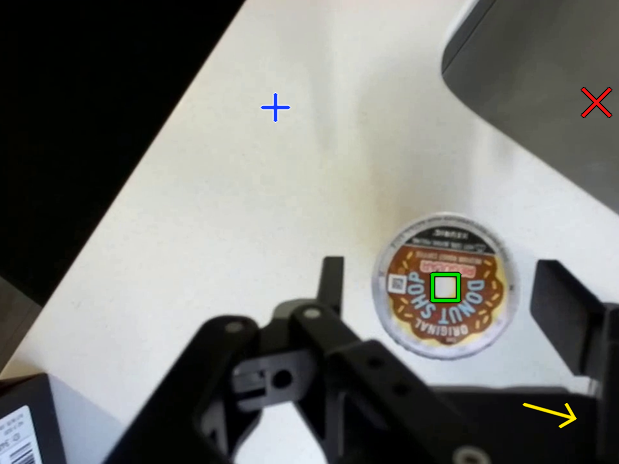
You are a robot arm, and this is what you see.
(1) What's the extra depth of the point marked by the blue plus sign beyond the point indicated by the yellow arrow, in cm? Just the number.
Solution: 12.3
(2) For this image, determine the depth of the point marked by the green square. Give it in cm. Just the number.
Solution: 15.4
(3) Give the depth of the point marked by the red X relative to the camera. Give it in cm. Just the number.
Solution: 34.3
